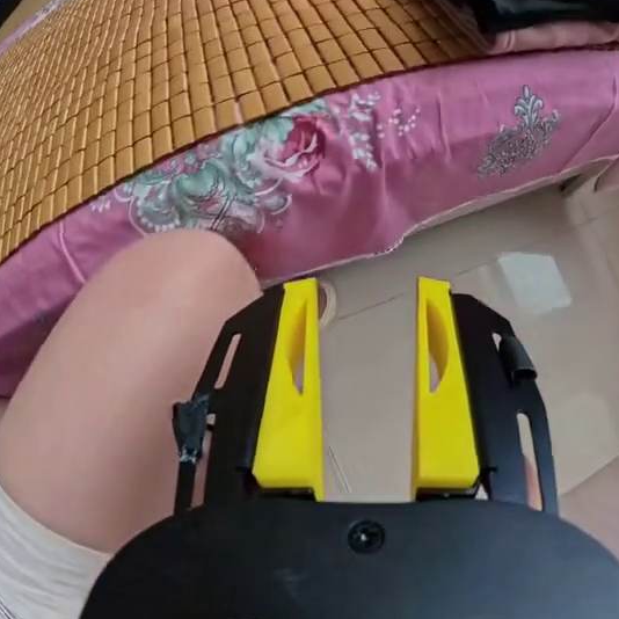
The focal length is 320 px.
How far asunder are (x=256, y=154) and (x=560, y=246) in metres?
0.813

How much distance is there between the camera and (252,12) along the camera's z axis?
0.982 ft

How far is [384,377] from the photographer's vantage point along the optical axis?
71.2 cm

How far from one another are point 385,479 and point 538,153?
71.4 centimetres

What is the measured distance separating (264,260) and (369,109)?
199mm

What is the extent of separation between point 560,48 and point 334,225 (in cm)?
35.5

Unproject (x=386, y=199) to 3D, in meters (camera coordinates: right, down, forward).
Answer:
(0.080, -0.117, 0.325)

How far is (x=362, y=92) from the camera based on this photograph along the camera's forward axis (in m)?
0.254

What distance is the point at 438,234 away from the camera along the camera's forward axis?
73.4 centimetres

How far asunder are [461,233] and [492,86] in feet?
1.723

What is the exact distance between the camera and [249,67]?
0.282m

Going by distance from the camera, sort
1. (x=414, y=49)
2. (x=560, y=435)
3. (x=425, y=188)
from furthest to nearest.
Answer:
(x=560, y=435)
(x=425, y=188)
(x=414, y=49)

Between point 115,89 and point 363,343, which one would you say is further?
point 363,343

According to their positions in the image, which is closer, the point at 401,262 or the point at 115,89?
the point at 115,89

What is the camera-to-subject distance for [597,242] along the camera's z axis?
648 millimetres

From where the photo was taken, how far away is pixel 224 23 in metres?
0.303

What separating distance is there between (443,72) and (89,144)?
0.399m

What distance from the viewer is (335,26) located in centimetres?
27.2

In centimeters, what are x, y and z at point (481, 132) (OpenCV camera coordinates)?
(17.1, -18.1, 26.7)

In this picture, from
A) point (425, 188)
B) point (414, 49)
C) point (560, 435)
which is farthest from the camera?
point (560, 435)

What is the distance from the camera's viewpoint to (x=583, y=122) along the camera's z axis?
0.855 feet

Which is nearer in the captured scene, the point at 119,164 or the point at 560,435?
the point at 119,164

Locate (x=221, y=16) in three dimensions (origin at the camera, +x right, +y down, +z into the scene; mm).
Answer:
(-132, -367, 307)
